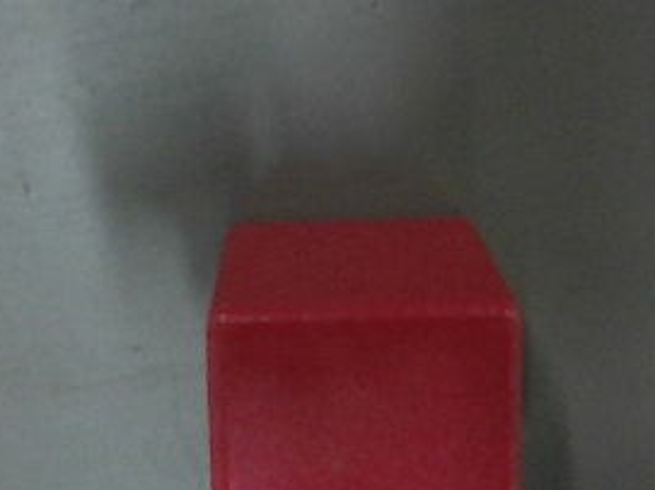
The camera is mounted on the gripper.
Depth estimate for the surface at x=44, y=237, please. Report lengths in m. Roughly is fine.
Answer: The camera is 0.22 m from the surface at x=44, y=237.
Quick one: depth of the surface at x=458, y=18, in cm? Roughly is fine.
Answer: Looks like 21 cm.
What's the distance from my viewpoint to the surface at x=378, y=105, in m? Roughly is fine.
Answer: Roughly 0.21 m from the viewpoint.
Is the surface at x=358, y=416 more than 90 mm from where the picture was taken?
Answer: Yes
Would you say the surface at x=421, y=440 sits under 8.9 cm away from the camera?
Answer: No
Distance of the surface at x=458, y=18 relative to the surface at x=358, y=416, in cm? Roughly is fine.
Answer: About 8 cm, straight-line.
